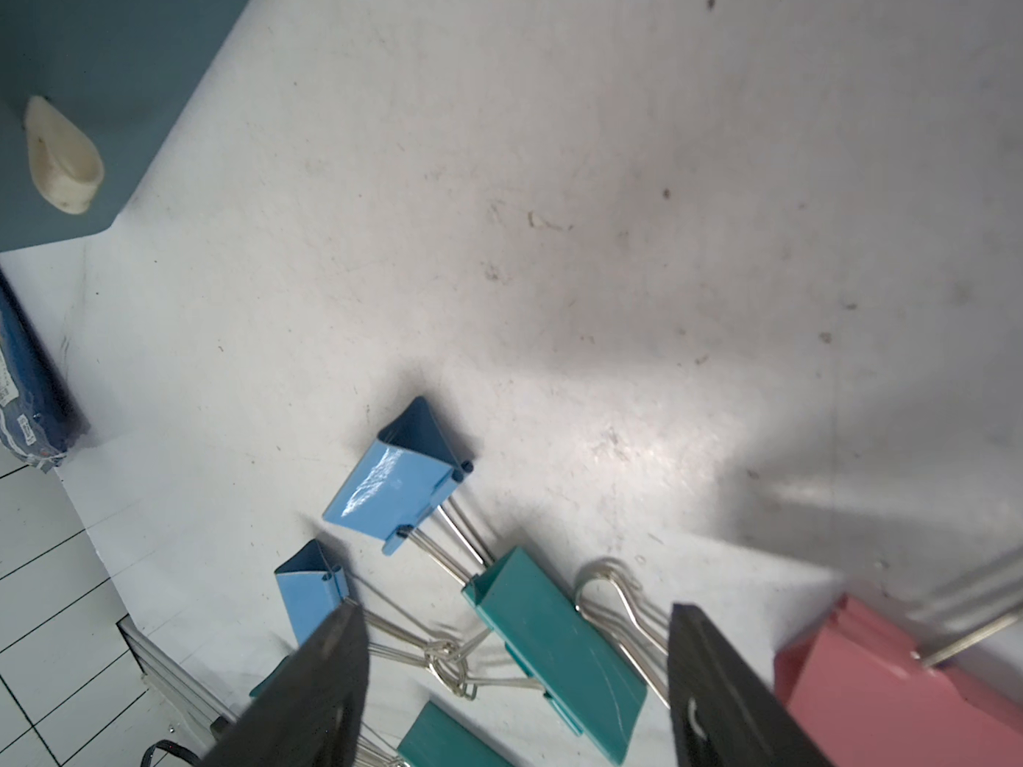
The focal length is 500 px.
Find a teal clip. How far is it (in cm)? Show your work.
Position in the image: (556, 642)
Edges: (539, 680), (595, 628)
Size in pixels = √((595 − 539)² + (680 − 628)²) = 76 px
True size ≈ 1.9 cm
Depth = focal length × true size ÷ size in pixels = 500 × 1.9 ÷ 76 = 12.5 cm
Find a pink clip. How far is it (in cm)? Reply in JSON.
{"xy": [898, 690], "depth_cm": 8.5}
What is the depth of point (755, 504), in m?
0.098
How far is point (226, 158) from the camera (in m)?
0.147
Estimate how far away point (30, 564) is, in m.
0.481
